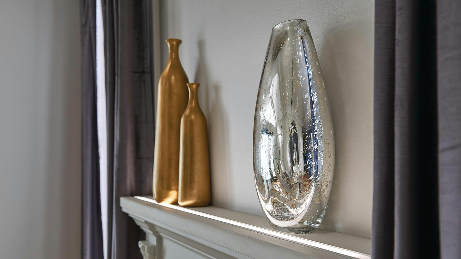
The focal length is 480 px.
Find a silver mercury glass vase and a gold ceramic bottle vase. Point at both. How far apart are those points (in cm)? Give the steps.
Silver mercury glass vase: at (294, 132), depth: about 75.6 cm
Gold ceramic bottle vase: at (169, 127), depth: about 115.3 cm
Difference across the image: about 24.6 cm
Depth difference = 115.3 - 75.6 = 39.7 cm
Total distance = sqrt(difference across the image^2 + depth difference^2) = sqrt(24.6^2 + 39.7^2) = 46.7 cm
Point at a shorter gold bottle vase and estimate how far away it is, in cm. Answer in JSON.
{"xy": [193, 155], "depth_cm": 108.6}
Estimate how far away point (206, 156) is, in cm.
111.4
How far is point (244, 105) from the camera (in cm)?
102.8
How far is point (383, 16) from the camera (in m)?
0.594
